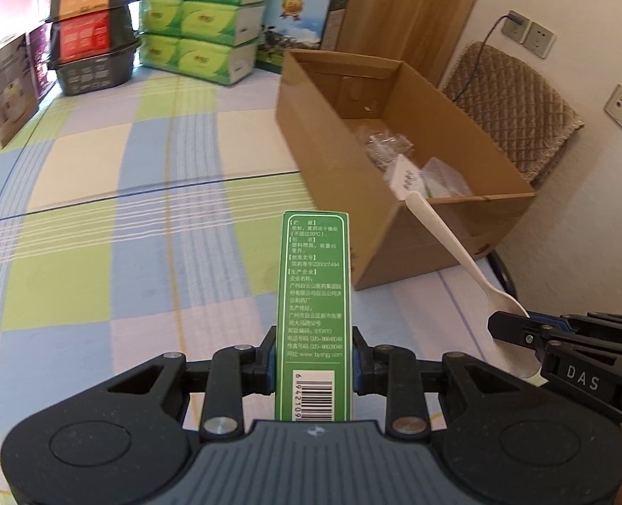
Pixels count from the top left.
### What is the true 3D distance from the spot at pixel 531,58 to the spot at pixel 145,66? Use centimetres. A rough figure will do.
Just about 97 centimetres.

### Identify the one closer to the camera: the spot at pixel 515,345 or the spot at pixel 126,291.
That would be the spot at pixel 515,345.

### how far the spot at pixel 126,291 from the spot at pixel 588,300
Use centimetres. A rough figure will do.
About 97 centimetres, straight-line.

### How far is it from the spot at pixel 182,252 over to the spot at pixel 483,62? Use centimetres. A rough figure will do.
About 90 centimetres.

